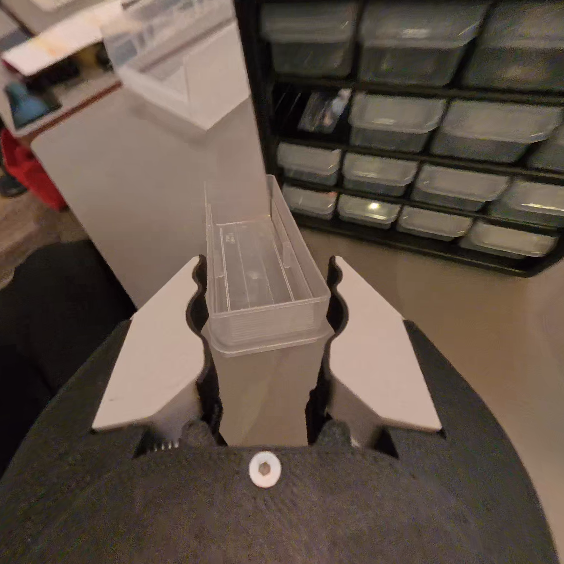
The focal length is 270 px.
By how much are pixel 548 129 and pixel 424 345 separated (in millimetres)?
170

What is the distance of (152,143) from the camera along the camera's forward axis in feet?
1.41

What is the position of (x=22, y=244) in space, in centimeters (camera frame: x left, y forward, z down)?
(130.2, 127.3, -18.9)

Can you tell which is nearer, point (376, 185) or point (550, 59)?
point (550, 59)

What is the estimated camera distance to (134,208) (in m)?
0.37

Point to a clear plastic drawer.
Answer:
(260, 274)

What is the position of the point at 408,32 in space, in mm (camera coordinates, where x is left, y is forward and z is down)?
(-62, 140, -126)

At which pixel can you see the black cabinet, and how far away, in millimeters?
(253, 76), 185 millimeters

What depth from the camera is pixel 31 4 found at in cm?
77.7

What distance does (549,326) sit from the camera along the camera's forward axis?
0.26 m

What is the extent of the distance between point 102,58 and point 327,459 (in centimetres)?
79.0

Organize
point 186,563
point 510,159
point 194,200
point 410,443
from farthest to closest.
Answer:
point 194,200 > point 510,159 > point 410,443 > point 186,563

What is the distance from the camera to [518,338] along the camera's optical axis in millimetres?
254

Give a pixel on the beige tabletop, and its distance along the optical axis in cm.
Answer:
(468,344), 25.5 cm

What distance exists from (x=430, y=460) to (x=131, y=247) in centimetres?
37.5

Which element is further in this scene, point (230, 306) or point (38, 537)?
point (230, 306)

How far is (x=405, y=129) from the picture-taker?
0.18 meters

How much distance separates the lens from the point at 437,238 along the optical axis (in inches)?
11.01

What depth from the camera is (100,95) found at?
1.689ft

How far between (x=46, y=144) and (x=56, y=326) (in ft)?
1.24
